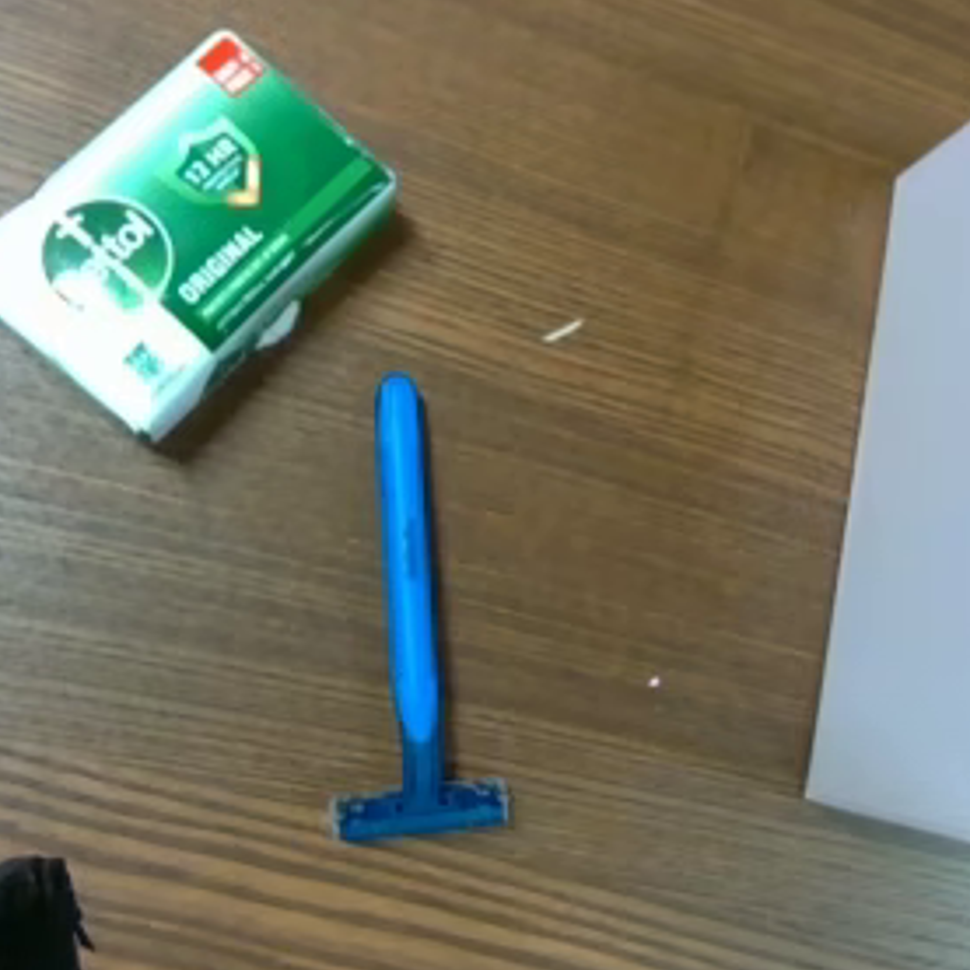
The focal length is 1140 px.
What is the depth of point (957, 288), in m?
0.295
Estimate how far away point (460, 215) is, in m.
0.307
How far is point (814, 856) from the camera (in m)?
0.313
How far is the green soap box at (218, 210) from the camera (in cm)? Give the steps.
Actual span ≈ 8.5 cm
Edges: (49, 357), (327, 116)
Span in the image = √((327 − 49)² + (357 − 116)²) = 368 px
Distance from the camera = focal length × actual span ÷ span in the image = 1140 × 8.5 ÷ 368 = 26.3 cm
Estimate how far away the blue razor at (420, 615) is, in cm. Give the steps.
Actual span ≈ 10.8 cm
Edges: (420, 393), (420, 831)
Span in the image = 831 − 393 = 438 px
Distance from the camera = focal length × actual span ÷ span in the image = 1140 × 10.8 ÷ 438 = 28.1 cm
